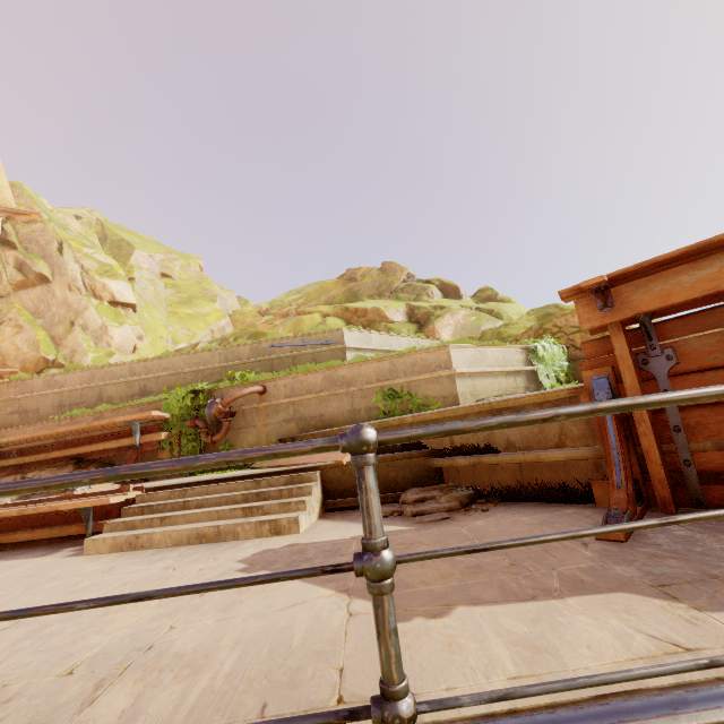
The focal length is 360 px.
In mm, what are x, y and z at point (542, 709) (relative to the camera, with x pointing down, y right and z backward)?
(1070, 555, -1113)

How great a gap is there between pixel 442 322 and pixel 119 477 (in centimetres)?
1620

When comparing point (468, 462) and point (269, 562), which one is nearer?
point (269, 562)

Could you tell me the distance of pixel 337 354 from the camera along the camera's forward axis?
10.3m

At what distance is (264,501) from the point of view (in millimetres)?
4988

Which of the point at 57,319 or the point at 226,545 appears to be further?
the point at 57,319

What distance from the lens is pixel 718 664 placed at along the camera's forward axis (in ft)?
3.24

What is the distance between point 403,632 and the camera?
185 centimetres

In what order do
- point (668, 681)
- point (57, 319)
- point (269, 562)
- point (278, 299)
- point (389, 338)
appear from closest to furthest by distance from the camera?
point (668, 681) → point (269, 562) → point (389, 338) → point (57, 319) → point (278, 299)

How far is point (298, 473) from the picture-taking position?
5.52 metres

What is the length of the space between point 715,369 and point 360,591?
3.56 meters

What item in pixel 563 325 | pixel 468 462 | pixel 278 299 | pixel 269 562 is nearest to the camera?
pixel 269 562

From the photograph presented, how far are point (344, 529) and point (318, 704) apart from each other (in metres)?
2.80

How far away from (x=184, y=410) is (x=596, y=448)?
27.1 feet

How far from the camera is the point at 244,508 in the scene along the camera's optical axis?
477cm

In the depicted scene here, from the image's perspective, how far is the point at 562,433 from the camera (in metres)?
4.10

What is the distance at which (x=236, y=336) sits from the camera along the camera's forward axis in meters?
15.5

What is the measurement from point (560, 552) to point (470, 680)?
5.08 feet

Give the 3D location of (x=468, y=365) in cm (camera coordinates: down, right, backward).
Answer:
(8, 223, -754)

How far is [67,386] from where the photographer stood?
35.9 feet

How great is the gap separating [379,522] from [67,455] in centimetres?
1118

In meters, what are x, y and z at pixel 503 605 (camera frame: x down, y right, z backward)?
(1.33, 0.78, -1.98)

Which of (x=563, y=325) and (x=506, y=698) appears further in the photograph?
(x=563, y=325)
